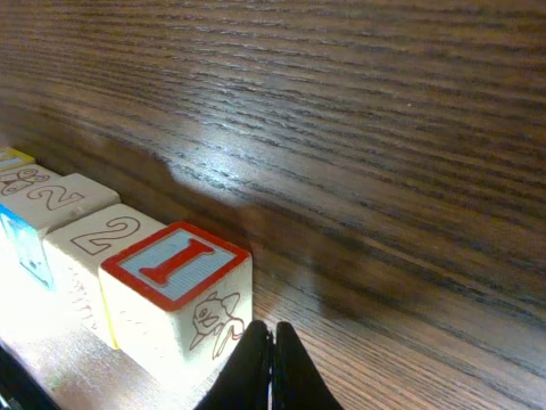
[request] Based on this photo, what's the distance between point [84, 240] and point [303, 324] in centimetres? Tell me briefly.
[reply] Measured point to point, point [84, 240] and point [303, 324] are 7.0 cm apart.
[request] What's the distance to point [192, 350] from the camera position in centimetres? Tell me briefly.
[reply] Relative to the camera, point [192, 350] sits at a depth of 9.2 cm.
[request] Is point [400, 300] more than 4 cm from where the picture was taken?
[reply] yes
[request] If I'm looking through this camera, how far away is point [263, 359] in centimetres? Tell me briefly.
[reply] The distance from the camera to point [263, 359] is 7.6 cm.
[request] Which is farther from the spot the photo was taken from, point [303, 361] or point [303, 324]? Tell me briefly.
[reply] Seen from the camera, of point [303, 361] and point [303, 324] the further one is point [303, 324].
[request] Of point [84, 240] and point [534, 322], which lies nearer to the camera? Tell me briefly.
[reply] Of point [84, 240] and point [534, 322], the shallower in depth is point [534, 322].
